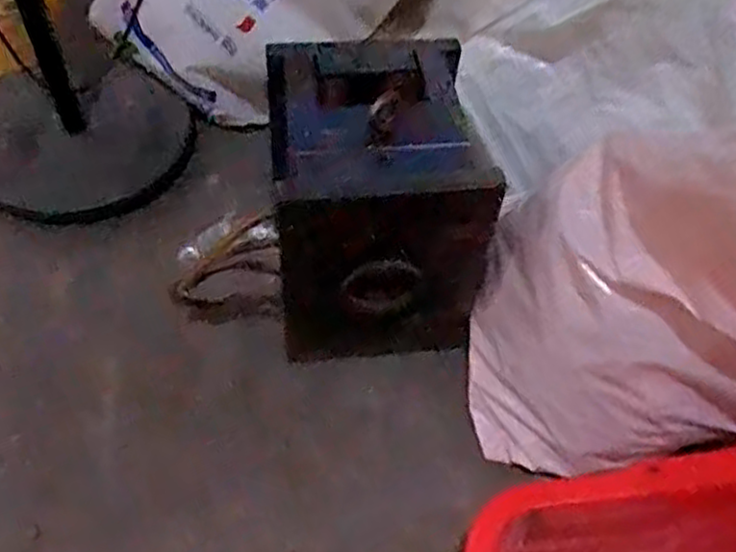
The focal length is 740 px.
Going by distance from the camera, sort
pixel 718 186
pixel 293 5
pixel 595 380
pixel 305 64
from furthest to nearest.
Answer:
pixel 293 5, pixel 305 64, pixel 595 380, pixel 718 186

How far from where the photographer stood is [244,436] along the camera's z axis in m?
1.013

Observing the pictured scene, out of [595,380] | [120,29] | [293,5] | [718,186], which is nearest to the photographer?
[718,186]

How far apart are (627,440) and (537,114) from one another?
50.3cm

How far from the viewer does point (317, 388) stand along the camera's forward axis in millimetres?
1011

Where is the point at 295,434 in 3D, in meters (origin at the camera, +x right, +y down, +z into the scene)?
(-0.097, 0.214, 1.003)

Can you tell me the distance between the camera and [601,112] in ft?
3.541

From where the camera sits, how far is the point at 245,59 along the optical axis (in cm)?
107.8

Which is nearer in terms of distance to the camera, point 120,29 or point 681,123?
point 681,123

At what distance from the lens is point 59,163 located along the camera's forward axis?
4.025 ft

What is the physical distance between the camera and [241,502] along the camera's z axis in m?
0.987

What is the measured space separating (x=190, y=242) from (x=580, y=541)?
0.673 m

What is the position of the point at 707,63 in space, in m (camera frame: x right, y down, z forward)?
(0.460, -0.287, 1.006)

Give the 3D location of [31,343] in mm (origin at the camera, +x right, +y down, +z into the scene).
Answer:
(-458, 92, 1011)

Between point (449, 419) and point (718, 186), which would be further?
point (449, 419)

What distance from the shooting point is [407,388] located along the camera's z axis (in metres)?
0.986

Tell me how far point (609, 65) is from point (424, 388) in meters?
0.518

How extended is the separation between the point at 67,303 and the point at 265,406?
1.035ft

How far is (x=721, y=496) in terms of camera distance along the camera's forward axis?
2.159 ft

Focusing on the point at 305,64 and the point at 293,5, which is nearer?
the point at 305,64

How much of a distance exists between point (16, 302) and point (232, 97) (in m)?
0.430

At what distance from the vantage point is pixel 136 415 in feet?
3.350

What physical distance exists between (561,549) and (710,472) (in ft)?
0.495
